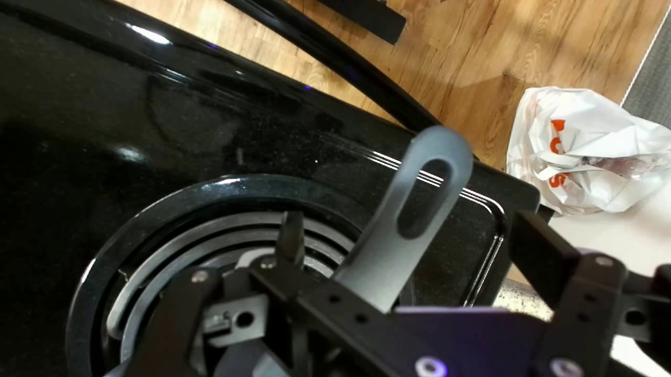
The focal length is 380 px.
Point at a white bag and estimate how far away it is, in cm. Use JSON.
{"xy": [590, 152], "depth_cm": 101.6}
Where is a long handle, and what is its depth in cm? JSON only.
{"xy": [374, 271], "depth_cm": 16.9}
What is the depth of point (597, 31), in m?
1.342
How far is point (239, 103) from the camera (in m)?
0.234
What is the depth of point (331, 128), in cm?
25.0
